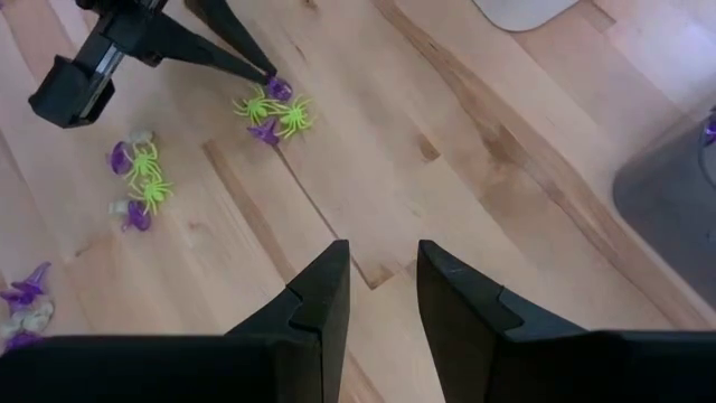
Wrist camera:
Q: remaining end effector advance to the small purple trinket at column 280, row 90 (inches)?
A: 6.8 in.
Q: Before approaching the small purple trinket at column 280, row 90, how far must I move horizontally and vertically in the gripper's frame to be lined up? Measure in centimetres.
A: 6.5 cm left, 3.8 cm up.
